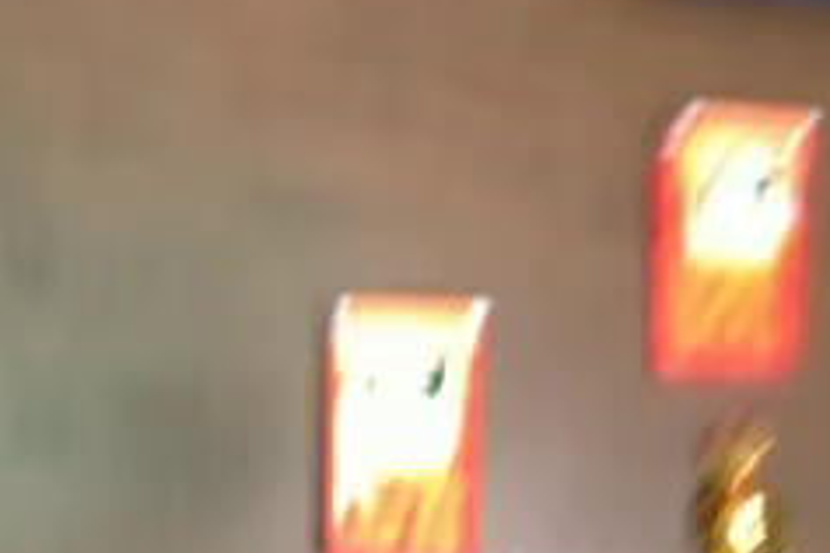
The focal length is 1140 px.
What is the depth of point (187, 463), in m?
0.28
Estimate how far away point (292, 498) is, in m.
0.28
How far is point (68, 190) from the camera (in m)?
0.28
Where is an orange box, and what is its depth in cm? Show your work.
Location: (404, 390)
Endpoints: (328, 438), (482, 443)
Size in the image = sqrt((482 - 328)^2 + (443 - 438)^2) = 154 px
Actual size ≈ 4.0 cm
Distance from the camera = focal length * actual size / size in the image = 1140 * 4.0 / 154 = 29.6 cm
